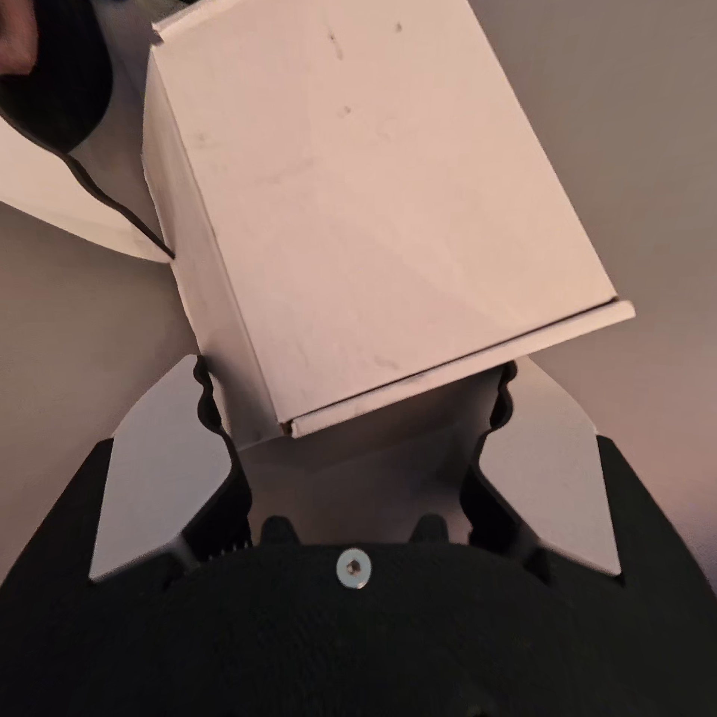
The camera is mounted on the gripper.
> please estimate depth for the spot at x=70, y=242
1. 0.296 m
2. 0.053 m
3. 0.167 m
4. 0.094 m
3
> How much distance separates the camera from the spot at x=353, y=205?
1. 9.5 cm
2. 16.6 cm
1
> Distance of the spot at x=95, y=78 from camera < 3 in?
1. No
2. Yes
1
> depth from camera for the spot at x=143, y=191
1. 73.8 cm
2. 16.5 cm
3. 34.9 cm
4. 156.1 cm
2
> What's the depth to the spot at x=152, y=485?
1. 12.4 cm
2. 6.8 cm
2
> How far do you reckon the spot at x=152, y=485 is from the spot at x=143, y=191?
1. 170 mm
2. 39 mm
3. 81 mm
1
